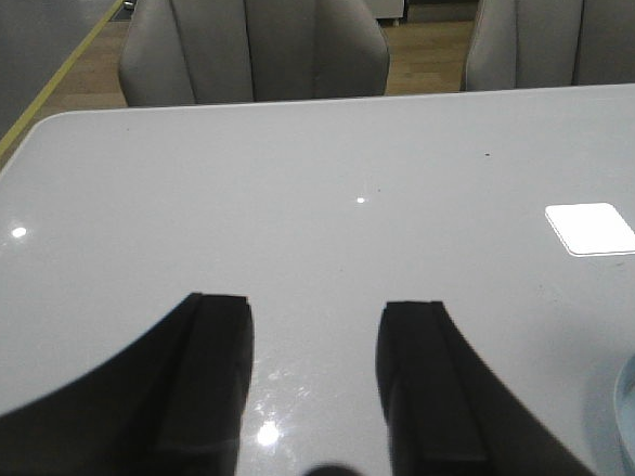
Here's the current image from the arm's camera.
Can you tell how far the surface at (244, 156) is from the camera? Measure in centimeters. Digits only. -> 70.9
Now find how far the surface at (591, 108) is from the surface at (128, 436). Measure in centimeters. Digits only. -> 85.6
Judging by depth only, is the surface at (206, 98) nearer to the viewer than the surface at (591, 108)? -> No
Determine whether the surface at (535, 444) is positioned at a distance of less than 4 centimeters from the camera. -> No
